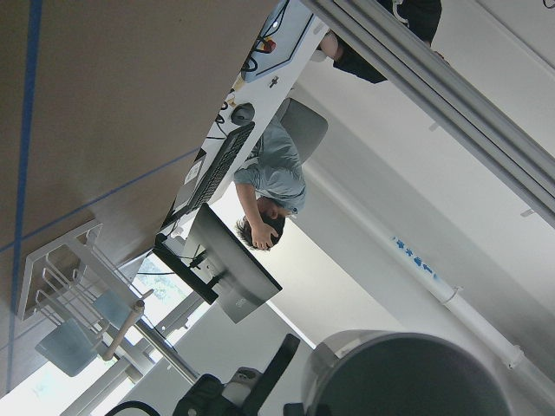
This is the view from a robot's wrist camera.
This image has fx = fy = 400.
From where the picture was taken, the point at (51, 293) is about 78.6 cm away.
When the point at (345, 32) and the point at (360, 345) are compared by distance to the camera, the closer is the point at (360, 345).
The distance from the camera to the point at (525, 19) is 199.4 cm.
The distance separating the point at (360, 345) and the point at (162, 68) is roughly 44.9 cm.
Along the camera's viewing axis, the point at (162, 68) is 52.2 cm out.
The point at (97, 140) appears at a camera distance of 52.6 cm.
